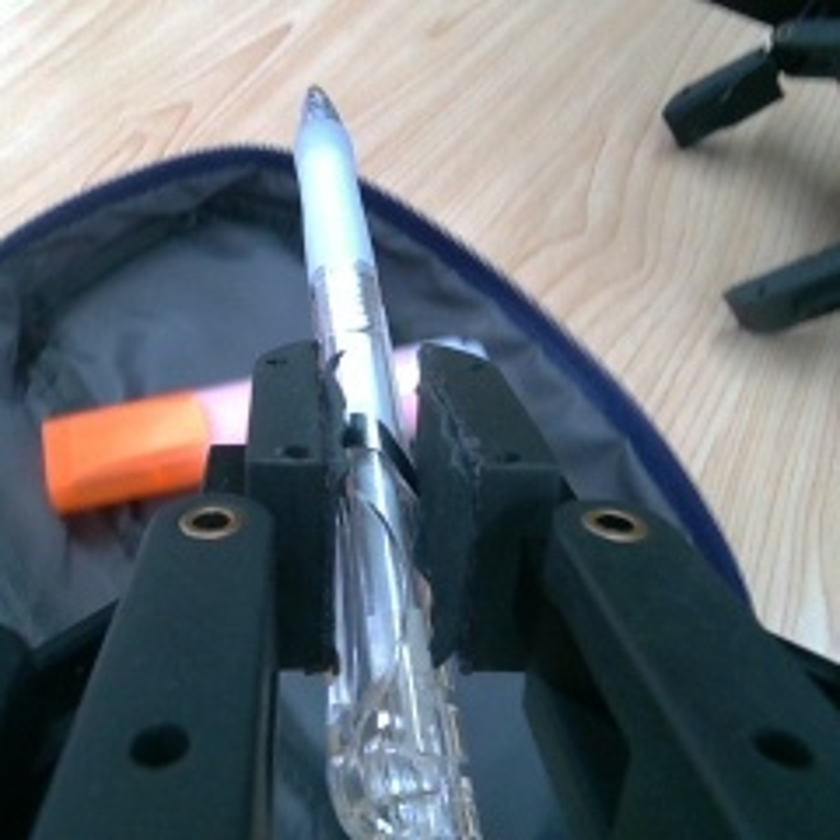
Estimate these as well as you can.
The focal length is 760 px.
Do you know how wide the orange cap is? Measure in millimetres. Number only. 23
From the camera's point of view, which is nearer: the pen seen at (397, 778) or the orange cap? pen
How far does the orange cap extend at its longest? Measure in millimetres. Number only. 40
